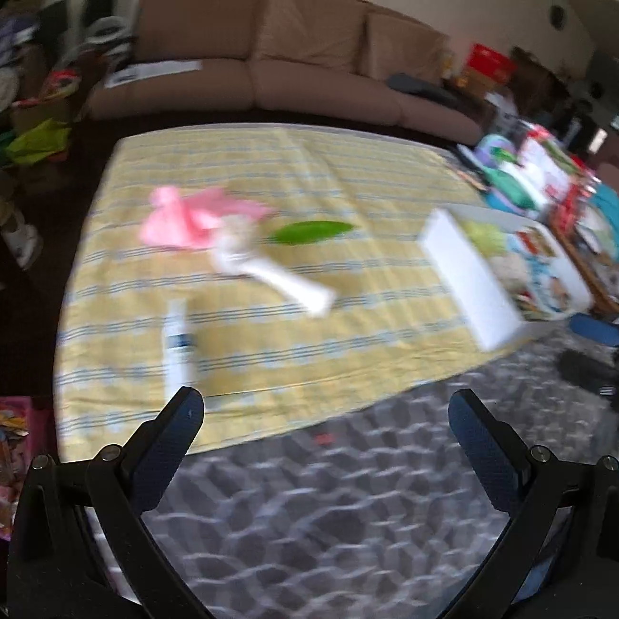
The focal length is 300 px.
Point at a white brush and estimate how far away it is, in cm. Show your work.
Position in the image: (233, 254)
Opposite edges: (214, 235), (335, 292)
Apparent size = sqrt((335 - 214)^2 + (292 - 235)^2) = 134 px
Physical size: about 12.1 cm
Distance from the camera = focal length * physical size / apparent size = 300 * 12.1 / 134 = 27.1 cm
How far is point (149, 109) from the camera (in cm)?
65.4
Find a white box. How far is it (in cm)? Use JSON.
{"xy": [493, 316], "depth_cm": 29.1}
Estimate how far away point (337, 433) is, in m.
0.222
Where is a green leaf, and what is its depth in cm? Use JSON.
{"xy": [299, 233], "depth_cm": 33.2}
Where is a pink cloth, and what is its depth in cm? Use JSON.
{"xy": [180, 222], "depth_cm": 25.6}
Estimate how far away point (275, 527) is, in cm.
16.8
